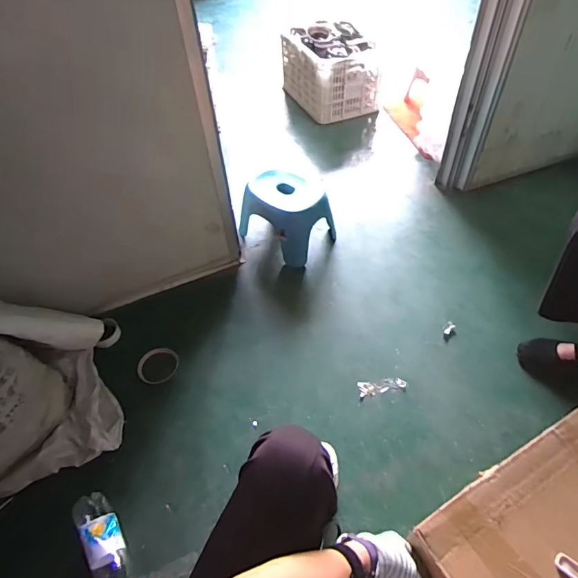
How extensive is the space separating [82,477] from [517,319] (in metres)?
1.21

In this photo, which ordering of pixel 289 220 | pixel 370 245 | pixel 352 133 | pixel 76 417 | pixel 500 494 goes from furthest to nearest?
pixel 352 133 → pixel 370 245 → pixel 289 220 → pixel 76 417 → pixel 500 494

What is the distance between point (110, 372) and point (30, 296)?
30.8 centimetres

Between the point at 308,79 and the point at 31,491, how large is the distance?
5.723 ft

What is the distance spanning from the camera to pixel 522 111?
52.01 inches

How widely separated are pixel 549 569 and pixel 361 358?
621mm

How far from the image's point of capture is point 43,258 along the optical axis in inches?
43.02

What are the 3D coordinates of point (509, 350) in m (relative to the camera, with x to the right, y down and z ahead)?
(0.584, 0.162, 1.110)

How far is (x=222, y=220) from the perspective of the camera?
3.913 ft

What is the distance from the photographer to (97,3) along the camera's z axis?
75.8cm

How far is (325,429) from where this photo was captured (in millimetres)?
1046

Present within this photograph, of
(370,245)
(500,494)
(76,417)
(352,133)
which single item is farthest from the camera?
(352,133)

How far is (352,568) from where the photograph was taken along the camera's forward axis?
51.3 cm

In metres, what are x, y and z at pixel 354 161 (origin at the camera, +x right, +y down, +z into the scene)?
(0.267, -0.521, 1.713)

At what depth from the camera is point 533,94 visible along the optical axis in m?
1.28

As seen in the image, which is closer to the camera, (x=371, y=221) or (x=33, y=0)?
(x=33, y=0)

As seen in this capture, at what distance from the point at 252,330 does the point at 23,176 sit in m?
0.65

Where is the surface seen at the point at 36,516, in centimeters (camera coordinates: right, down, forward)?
(-59.9, 54.2, 99.7)

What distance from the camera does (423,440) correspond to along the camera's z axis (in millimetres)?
1009

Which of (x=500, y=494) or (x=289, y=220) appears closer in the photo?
(x=500, y=494)

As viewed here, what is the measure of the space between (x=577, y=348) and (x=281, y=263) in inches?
32.44

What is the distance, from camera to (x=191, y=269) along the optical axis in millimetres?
1273
